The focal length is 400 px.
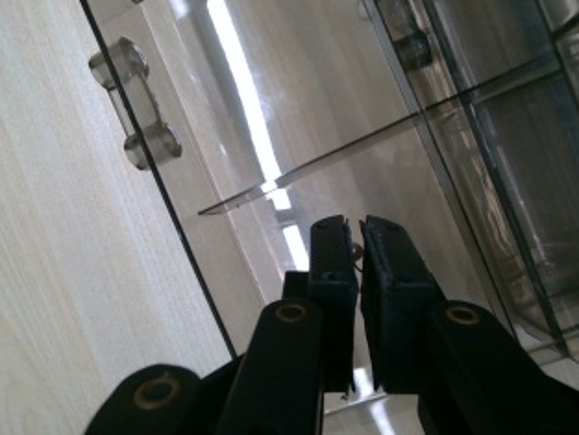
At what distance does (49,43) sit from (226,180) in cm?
8.9

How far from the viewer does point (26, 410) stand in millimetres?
171

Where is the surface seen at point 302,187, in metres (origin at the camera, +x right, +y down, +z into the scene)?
(0.005, -0.011, 0.152)

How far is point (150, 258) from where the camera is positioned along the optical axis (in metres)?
0.162

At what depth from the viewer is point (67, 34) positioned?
162mm

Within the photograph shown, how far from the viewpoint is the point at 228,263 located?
0.517 ft

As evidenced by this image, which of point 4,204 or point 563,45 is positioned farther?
point 4,204

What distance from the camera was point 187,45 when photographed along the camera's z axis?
0.156 metres

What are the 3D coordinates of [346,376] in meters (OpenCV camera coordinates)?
(0.011, 0.030, 0.076)

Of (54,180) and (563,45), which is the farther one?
(54,180)

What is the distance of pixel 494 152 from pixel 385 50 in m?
0.055

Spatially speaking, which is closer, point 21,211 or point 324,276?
point 324,276

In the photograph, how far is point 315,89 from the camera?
5.91 inches

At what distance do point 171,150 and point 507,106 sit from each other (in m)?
0.117

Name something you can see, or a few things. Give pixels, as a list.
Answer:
- clear handle [135, 106]

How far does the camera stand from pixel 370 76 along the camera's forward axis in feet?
0.482

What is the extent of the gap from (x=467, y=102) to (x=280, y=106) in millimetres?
69

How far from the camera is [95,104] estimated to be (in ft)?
0.531
